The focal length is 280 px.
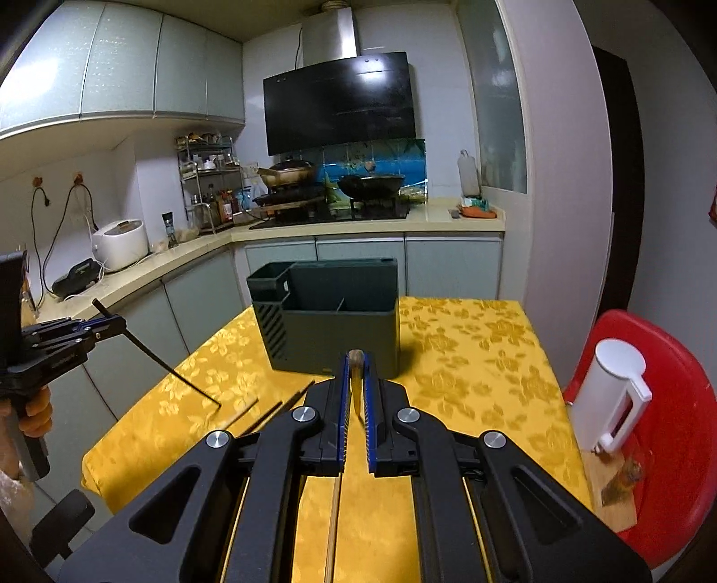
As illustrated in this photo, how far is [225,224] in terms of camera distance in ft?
4.579

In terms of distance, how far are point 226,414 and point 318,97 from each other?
1512mm

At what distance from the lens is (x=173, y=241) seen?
114.4 cm

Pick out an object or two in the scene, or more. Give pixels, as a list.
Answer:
- white jug (609,393)
- red chair (662,404)
- light bamboo chopstick (355,359)

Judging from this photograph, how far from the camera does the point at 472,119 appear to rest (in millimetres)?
1197

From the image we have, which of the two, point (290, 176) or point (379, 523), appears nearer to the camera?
point (379, 523)

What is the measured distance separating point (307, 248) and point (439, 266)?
54.1 centimetres

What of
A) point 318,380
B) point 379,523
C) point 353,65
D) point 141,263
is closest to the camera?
point 379,523

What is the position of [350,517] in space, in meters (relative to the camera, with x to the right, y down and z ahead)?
(-0.005, 0.215, 0.202)

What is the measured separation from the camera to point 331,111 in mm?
1234

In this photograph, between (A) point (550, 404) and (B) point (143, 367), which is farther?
(B) point (143, 367)

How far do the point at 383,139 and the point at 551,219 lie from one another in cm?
95.7

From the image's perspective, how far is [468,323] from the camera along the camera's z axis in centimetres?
50.6

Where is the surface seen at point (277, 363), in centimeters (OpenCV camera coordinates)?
(-12.8, 11.1, 42.6)

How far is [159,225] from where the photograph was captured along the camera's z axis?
3.687 feet

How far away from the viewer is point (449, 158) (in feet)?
4.357

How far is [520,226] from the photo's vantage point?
0.743 meters

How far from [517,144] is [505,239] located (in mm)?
367
